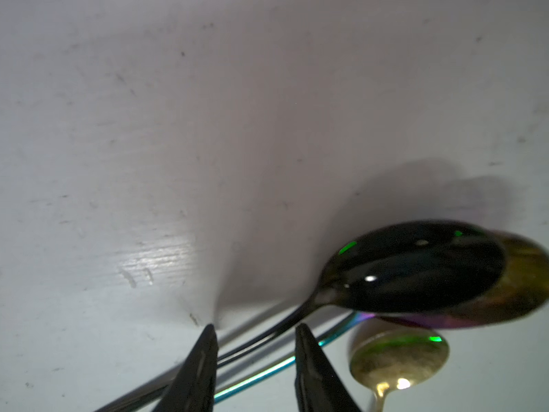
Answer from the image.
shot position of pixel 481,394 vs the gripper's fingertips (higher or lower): lower
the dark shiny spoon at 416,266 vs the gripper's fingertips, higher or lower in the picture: higher
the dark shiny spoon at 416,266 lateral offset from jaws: right: 5.2 cm
